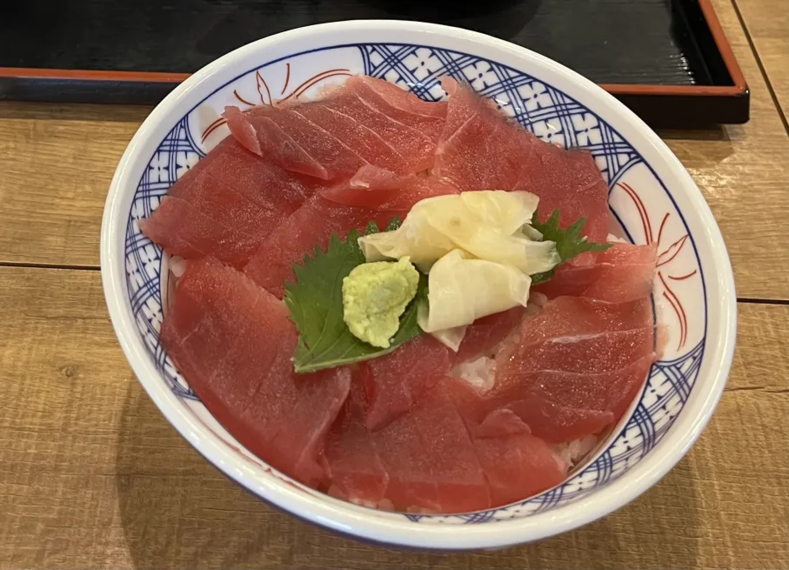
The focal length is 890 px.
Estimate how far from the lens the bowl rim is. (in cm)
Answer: ~20.5 cm
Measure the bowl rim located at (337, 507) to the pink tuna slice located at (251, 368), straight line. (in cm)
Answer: ~4.7 cm
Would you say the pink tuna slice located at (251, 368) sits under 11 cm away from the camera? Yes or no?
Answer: No
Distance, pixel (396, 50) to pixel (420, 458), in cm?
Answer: ~13.7 cm
